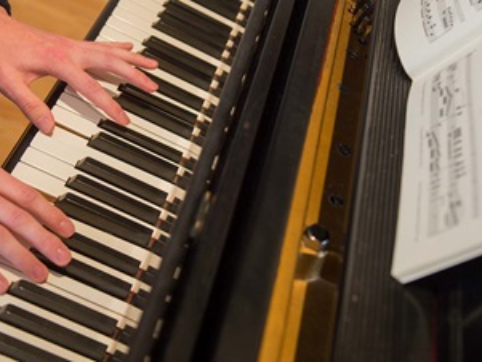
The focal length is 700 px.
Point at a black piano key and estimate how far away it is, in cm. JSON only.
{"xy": [63, 306], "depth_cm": 53.8}
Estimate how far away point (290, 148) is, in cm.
54.9
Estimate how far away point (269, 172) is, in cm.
53.2
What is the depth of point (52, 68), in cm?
64.9
